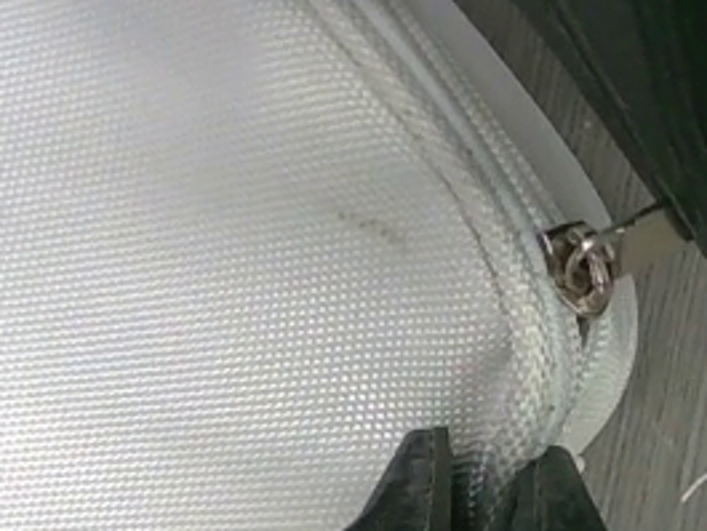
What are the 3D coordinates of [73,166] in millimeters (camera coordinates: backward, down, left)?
(-180, -16, 45)

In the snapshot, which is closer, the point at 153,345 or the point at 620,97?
the point at 620,97

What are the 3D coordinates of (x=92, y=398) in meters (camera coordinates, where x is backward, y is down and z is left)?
(-0.175, 0.022, 0.042)

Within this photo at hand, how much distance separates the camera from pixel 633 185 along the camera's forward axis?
0.226m

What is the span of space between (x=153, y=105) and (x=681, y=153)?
92 millimetres

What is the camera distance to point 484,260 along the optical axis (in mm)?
144

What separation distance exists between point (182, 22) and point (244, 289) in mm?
45

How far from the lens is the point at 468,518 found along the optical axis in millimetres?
142

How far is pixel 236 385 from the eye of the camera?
16.3cm

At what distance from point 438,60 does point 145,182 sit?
53mm

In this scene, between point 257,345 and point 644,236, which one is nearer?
point 644,236

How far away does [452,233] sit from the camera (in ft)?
0.483

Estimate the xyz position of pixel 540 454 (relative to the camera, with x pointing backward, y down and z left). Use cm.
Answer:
(-13.7, 2.5, -2.5)

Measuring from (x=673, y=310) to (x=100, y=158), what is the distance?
0.401ft

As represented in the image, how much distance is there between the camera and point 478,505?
142mm

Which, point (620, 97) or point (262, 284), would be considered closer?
point (620, 97)

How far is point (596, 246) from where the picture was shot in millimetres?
136

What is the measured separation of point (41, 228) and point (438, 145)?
0.234 ft

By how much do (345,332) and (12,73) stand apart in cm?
7.6

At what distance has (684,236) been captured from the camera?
0.449ft

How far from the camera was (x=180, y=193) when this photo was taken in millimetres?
171

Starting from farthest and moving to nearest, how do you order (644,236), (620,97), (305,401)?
(305,401)
(644,236)
(620,97)

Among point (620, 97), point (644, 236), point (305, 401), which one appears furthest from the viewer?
point (305, 401)
